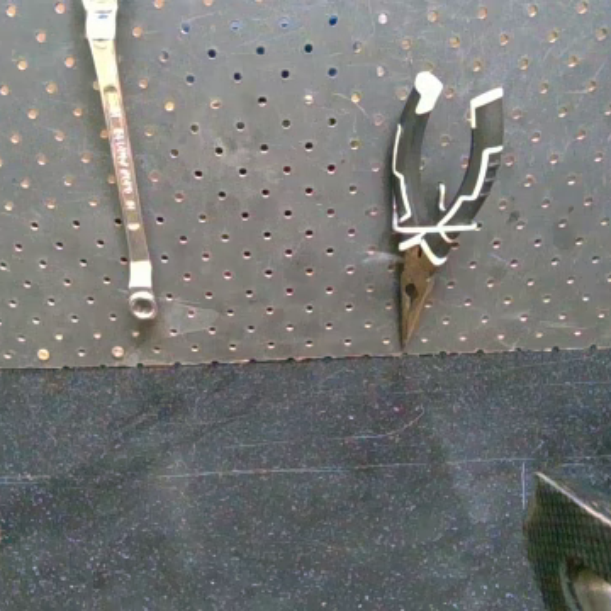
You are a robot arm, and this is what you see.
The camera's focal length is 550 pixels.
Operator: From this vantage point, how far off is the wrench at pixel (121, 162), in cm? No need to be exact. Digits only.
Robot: 31
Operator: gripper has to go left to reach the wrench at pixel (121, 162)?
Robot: Yes.
